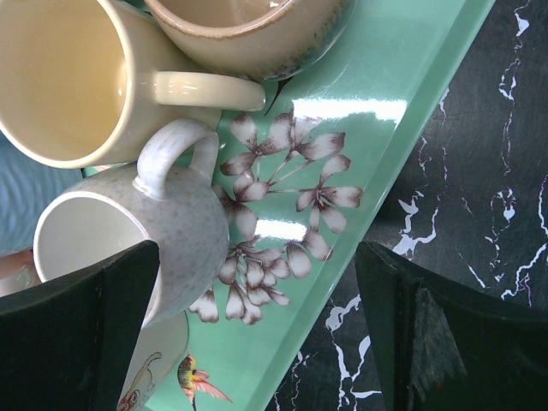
how far away is pixel [314, 41] from the camera in this shot
Give it in cm. 14.5cm
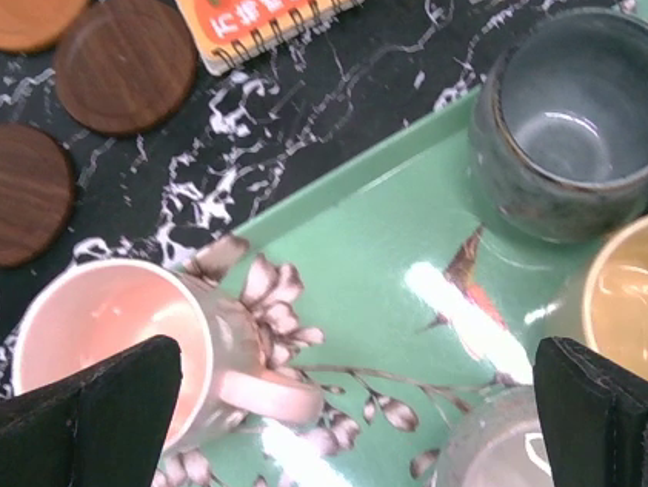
how far away is pixel [451, 469] from the camera in this shot
Give it in cm. 24.2cm
